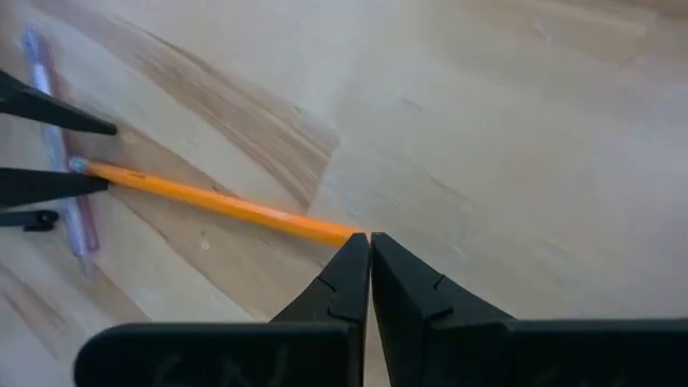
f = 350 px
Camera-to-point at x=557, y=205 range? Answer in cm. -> 9.4 centimetres
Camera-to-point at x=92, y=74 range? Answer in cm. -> 18.2 centimetres
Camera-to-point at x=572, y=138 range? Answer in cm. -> 9.1 centimetres
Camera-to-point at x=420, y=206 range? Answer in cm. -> 11.1 centimetres
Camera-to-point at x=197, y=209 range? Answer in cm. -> 15.5 centimetres
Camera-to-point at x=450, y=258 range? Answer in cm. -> 10.8 centimetres
